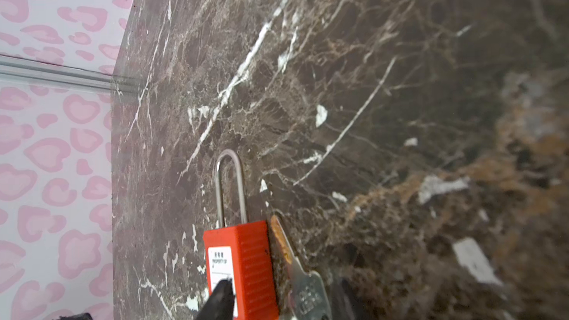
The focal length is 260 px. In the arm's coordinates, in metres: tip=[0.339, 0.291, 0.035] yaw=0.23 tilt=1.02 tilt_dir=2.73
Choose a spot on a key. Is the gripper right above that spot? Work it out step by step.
Key: pixel (306, 298)
Where the gripper would land: (322, 276)
Offset right in the picture ≈ -0.009 m
Offset up in the picture ≈ -0.011 m
Picture right, in the arm's axes = (cos(yaw), sin(yaw)) = (cos(0.23), sin(0.23)) = (0.974, 0.228)
Picture up, in the arm's axes = (-sin(yaw), cos(yaw)) = (-0.228, 0.974)
Move = offset right × picture right + offset up × picture up = -0.009 × (0.974, 0.228) + (-0.011) × (-0.228, 0.974) = (-0.006, -0.013) m
Target = tip + move = (0.339, 0.291) + (-0.006, -0.013) = (0.333, 0.278) m
Length of the move = √((-0.006)² + (-0.013)²) = 0.014 m
Lined up (within 0.02 m)? 0.014 < 0.02, so yes
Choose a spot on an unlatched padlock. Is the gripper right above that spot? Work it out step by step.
Unlatched padlock: pixel (236, 245)
Where the gripper would land: (322, 276)
Offset right in the picture ≈ -0.035 m
Offset up in the picture ≈ 0.008 m
Picture right, in the arm's axes = (cos(yaw), sin(yaw)) = (cos(0.23), sin(0.23)) = (0.974, 0.228)
Picture up, in the arm's axes = (-sin(yaw), cos(yaw)) = (-0.228, 0.974)
Move = offset right × picture right + offset up × picture up = -0.035 × (0.974, 0.228) + 0.008 × (-0.228, 0.974) = (-0.036, 0.000) m
Target = tip + move = (0.339, 0.291) + (-0.036, 0.000) = (0.303, 0.291) m
Length of the move = √((-0.036)² + 0.000²) = 0.036 m
Lined up (within 0.02 m)? 0.036 ≥ 0.02, so no
